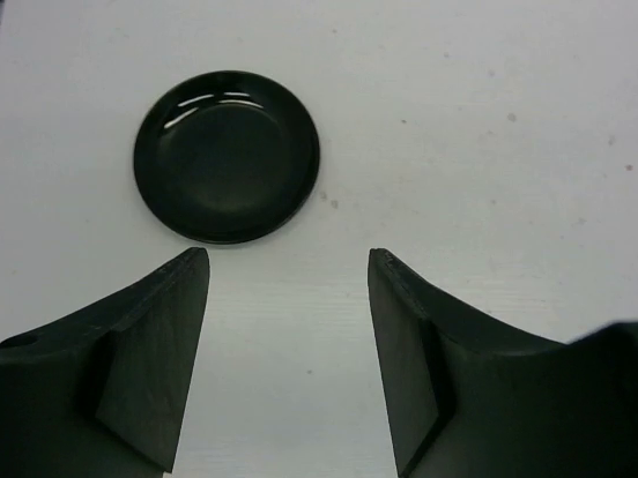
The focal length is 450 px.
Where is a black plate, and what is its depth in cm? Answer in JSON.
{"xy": [228, 155], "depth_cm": 37.2}
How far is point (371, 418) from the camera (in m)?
0.324
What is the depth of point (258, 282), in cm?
35.0
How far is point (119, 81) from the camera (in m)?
0.396
